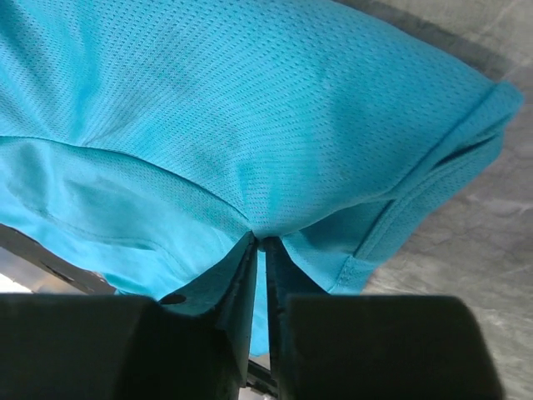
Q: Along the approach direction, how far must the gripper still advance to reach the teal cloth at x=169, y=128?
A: 2.1 cm
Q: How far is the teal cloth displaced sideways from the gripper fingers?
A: left by 3.5 cm
